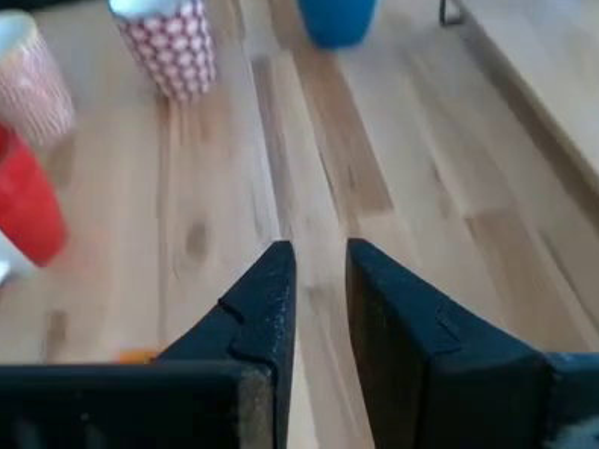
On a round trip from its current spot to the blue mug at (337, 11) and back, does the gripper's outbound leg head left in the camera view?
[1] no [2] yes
1

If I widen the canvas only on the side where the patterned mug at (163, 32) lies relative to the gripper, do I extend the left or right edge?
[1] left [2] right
1

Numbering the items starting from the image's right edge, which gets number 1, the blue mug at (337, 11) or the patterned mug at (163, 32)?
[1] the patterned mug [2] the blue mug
2

